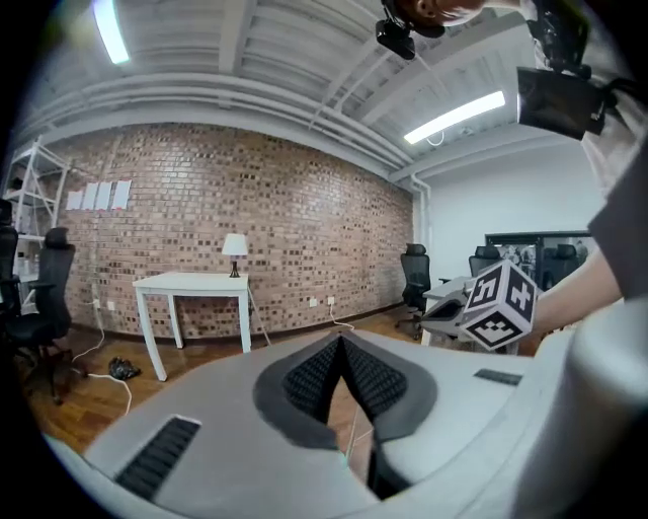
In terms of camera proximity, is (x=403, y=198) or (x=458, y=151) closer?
(x=458, y=151)

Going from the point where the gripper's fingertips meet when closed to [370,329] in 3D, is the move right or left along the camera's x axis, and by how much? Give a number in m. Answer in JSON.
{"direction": "right", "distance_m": 0.470}

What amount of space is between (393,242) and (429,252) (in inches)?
27.93

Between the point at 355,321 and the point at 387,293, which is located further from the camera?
the point at 387,293

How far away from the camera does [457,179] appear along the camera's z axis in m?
2.073

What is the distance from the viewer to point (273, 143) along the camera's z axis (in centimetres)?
147.3

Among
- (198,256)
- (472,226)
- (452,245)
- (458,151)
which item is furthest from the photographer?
(452,245)

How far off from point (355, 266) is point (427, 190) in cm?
193.2

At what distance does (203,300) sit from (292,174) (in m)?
1.632

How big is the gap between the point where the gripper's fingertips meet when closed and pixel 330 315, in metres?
1.953

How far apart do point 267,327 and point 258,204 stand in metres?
1.329

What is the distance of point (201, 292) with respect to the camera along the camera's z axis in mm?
752

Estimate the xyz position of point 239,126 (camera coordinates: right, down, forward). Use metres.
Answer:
(-1.038, -1.423, 1.220)

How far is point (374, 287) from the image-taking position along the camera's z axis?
91.51 inches

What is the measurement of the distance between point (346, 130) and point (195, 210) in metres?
1.887

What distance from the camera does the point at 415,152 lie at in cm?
229.2

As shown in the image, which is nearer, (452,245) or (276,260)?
(276,260)

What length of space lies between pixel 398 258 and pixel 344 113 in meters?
2.492

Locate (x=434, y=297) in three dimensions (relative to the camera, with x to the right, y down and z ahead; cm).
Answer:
(59.5, 25.2, 77.9)

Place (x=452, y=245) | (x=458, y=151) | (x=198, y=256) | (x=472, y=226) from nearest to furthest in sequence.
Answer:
(x=198, y=256), (x=458, y=151), (x=472, y=226), (x=452, y=245)

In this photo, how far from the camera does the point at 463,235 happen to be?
2085mm

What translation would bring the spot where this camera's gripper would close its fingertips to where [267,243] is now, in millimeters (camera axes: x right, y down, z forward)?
(-693, -168, 1403)

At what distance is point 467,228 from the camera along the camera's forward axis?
202.0 cm

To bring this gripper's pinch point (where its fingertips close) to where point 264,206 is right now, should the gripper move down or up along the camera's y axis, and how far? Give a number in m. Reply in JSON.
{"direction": "up", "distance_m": 0.564}

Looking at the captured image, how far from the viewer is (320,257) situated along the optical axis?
184.1cm

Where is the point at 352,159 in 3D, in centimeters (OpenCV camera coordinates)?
(29.0, -142.2, 204.8)

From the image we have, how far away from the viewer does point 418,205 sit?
9.231 feet
